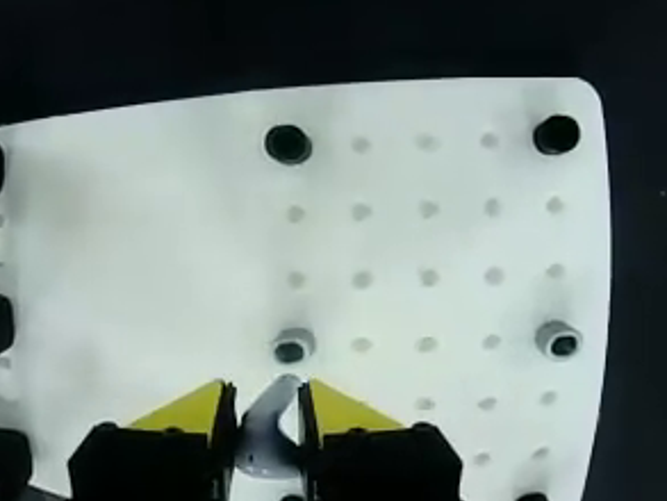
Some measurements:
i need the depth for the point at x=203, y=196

14.8 cm

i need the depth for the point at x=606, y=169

13.3 cm

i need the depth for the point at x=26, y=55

16.1 cm

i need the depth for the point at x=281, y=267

14.6 cm

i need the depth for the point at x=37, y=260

15.8 cm

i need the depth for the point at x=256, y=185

14.6 cm

